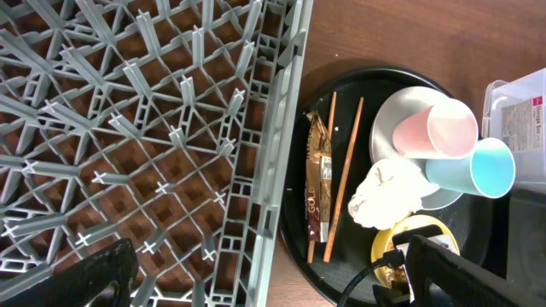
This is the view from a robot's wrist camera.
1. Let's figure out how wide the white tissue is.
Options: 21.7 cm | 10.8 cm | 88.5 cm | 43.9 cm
10.8 cm
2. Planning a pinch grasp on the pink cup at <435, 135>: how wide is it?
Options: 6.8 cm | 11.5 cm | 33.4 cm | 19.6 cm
6.8 cm
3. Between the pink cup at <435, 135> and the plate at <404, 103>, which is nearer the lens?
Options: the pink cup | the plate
the pink cup
